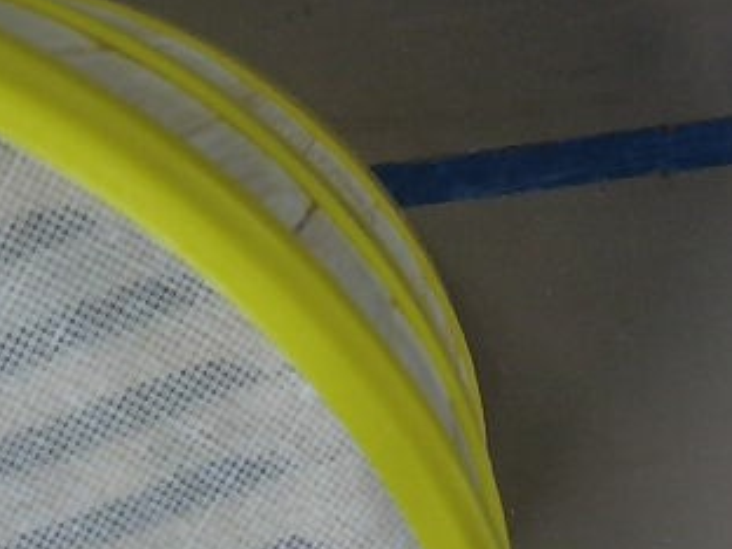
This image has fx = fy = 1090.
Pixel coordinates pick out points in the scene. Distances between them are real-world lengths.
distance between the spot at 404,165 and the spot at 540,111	0.03 meters
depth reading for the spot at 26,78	0.12 meters
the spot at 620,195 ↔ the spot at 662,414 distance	0.05 meters
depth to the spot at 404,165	0.24 meters
